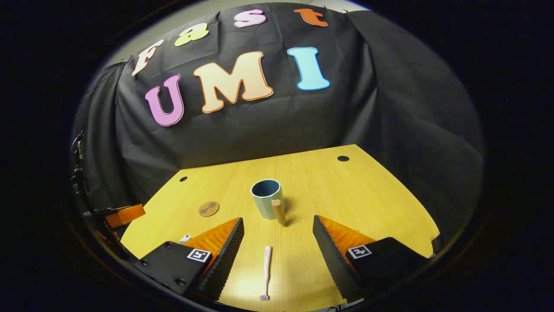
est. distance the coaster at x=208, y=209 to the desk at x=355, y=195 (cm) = 48.0
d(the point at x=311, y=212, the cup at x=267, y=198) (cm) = 13.3
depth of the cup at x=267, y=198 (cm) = 30.7
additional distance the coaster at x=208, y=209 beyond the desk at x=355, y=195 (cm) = 6.4
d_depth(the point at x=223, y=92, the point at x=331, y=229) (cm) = 45.0
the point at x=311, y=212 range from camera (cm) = 34.0
